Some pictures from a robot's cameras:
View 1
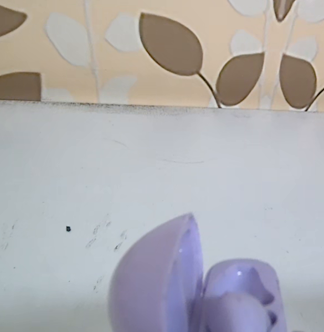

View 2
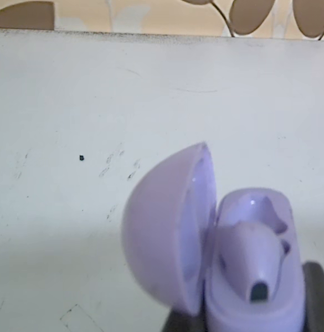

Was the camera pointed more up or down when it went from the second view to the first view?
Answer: Up.
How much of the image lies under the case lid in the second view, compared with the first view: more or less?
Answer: More.
